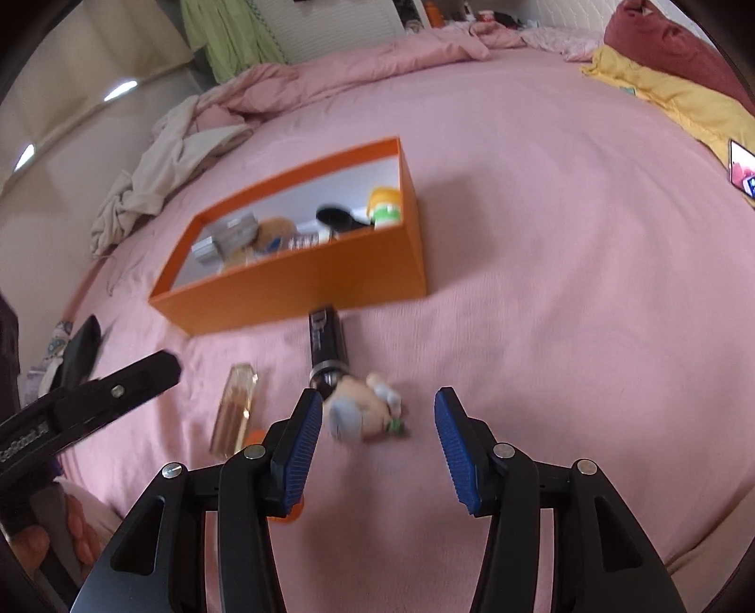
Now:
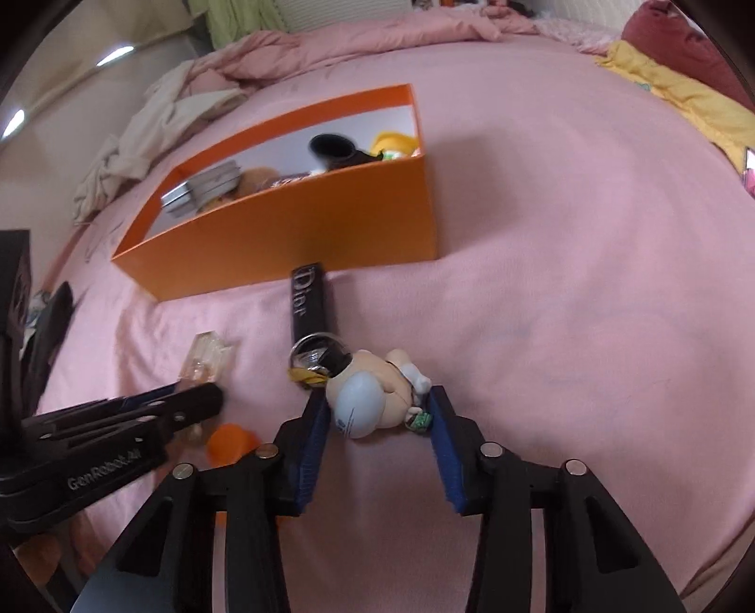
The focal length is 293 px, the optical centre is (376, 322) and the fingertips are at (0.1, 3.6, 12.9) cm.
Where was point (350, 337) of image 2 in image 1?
[357, 364]
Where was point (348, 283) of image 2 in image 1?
[355, 320]
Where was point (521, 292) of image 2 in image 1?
[494, 321]
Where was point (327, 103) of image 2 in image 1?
[328, 158]
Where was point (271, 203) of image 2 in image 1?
[289, 265]
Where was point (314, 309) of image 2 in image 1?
[328, 343]
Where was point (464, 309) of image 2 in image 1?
[448, 337]
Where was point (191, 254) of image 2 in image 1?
[223, 300]
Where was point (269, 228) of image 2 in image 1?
[288, 281]
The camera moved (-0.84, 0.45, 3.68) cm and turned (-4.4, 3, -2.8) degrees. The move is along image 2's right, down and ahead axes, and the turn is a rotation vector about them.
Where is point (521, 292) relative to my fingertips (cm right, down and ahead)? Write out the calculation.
Same point in image 1: (494, 321)
Lens distortion: too large to triangulate
Depth: about 12.7 cm
Right of the camera: about 6.9 cm
Down from the camera: about -1.4 cm
From the fingertips = (right, down, depth) - fingertips = (6.9, -1.4, 12.7) - (0.1, 3.6, 12.9) = (6.8, -5.0, -0.2) cm
Would the fingertips close on that exact spot? no
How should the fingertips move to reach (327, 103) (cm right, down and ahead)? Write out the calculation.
Same point in image 1: (328, 158)
Lens distortion: too large to triangulate
Depth: about 17.5 cm
Right of the camera: about -3.7 cm
Down from the camera: about -16.8 cm
From the fingertips = (right, down, depth) - fingertips = (-3.7, -16.8, 17.5) - (0.1, 3.6, 12.9) = (-3.8, -20.4, 4.6) cm
Would the fingertips close on that exact spot? no
